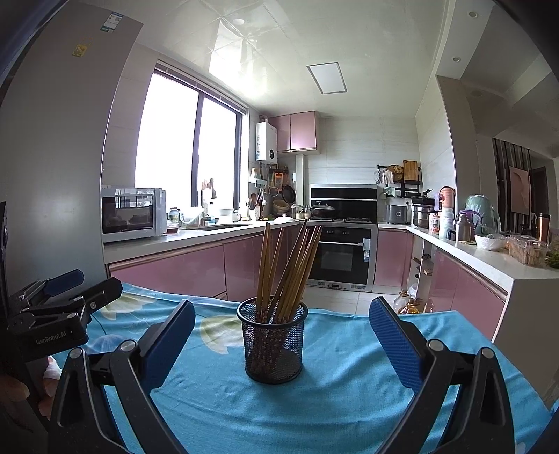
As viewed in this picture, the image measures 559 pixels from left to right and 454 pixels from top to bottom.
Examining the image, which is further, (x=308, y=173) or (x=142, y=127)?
(x=308, y=173)

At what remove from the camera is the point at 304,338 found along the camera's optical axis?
0.35 metres

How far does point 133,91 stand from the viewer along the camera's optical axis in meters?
0.94

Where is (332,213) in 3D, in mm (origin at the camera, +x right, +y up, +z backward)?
(642, 355, -2593)

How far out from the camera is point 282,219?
229.1 centimetres

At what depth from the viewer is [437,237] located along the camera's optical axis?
1.03 meters

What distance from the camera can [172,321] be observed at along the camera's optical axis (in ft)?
0.29

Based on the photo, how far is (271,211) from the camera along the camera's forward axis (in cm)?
292.4

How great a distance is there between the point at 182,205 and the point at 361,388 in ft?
6.22

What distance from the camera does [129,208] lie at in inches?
32.34

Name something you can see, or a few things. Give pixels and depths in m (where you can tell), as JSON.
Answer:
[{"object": "black mesh cup", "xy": [273, 344]}, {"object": "blue flowered tablecloth", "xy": [332, 395], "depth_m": 0.211}, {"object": "cluttered counter", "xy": [496, 255]}, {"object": "oven", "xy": [341, 256], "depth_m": 2.367}]

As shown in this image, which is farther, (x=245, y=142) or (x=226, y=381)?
(x=245, y=142)

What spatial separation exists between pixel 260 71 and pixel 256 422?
7.666 ft

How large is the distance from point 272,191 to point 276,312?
2.73 metres

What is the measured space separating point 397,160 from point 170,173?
8.787 feet

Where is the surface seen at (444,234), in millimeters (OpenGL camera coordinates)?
(1047, 47, -1074)

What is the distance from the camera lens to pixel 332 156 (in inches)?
109.04

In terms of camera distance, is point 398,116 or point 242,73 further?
point 398,116
